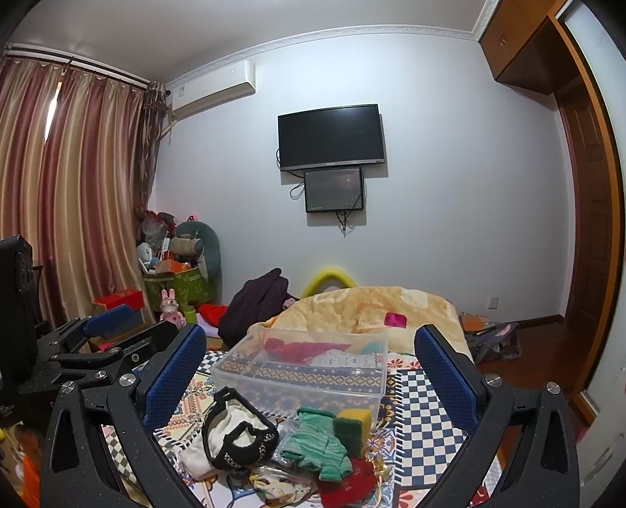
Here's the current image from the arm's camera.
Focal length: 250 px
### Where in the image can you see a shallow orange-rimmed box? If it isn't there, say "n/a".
n/a

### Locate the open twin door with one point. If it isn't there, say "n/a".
n/a

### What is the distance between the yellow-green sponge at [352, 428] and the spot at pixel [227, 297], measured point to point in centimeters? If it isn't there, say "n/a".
196

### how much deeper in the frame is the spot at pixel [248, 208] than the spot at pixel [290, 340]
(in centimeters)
140

